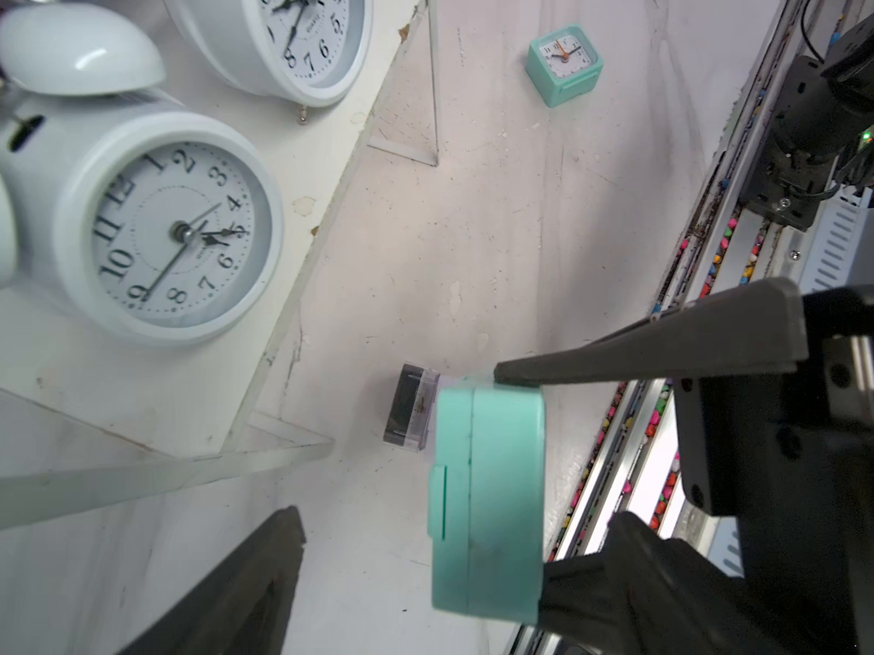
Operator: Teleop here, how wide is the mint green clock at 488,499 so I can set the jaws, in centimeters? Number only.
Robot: 3.2
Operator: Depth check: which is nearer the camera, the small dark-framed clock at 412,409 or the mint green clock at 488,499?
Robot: mint green clock
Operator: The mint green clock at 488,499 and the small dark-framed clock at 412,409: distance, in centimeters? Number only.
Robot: 18.2
